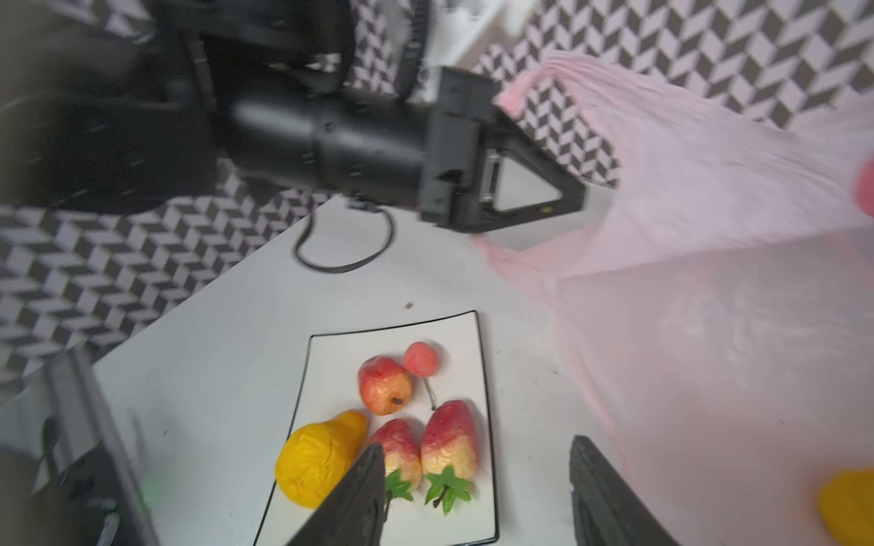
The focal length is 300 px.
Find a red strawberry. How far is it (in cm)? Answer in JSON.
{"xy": [450, 457], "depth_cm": 25.0}
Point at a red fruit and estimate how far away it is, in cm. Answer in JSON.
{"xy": [383, 380], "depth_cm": 31.3}
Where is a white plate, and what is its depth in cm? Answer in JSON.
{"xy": [417, 524], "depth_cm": 25.7}
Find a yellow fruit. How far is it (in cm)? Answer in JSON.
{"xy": [317, 457], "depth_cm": 25.8}
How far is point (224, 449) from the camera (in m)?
0.338
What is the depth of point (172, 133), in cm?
12.0
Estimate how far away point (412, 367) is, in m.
0.329
